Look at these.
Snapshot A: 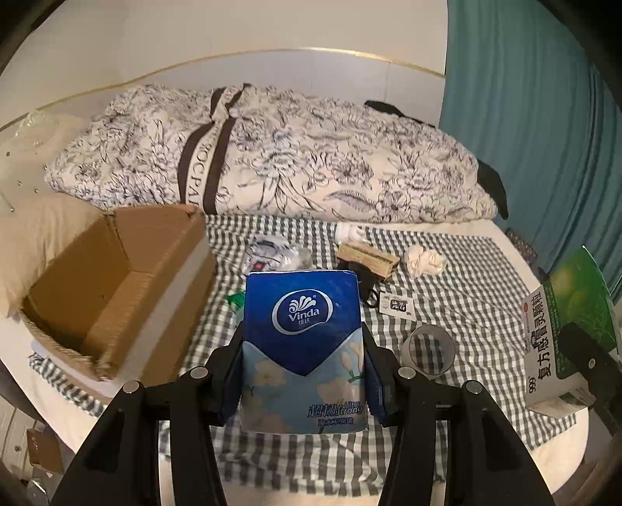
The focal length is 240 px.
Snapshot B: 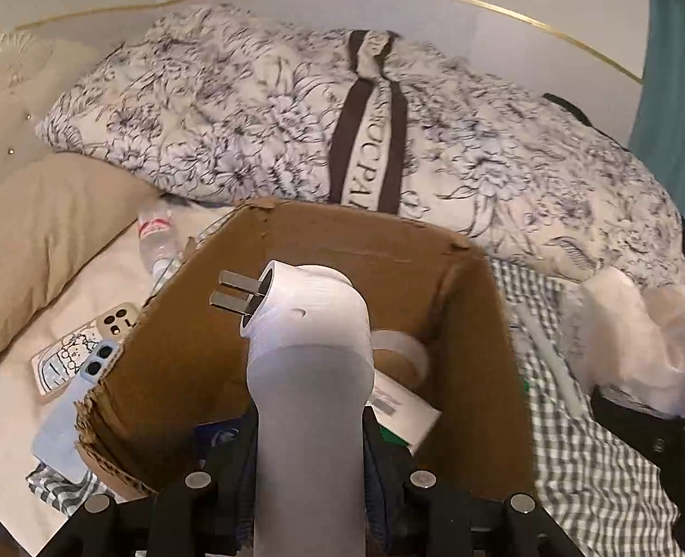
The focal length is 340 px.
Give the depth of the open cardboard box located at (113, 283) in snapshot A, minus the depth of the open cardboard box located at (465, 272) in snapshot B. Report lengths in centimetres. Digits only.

5.8

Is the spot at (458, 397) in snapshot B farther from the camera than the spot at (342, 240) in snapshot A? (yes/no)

no

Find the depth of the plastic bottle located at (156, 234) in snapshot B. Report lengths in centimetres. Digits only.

44.2

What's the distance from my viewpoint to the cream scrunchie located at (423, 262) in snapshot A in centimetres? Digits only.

43.7

